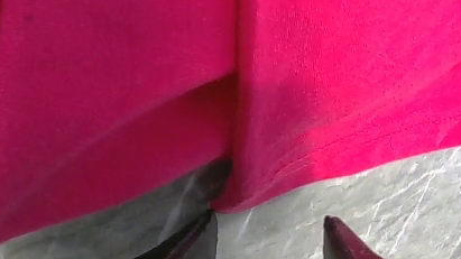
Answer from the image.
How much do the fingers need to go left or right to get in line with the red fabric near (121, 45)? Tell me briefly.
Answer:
For the red fabric near (121, 45): 0.026 m left.
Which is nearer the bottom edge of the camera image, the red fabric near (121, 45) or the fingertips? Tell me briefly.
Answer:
The fingertips are closer to the bottom edge than the red fabric near (121, 45).
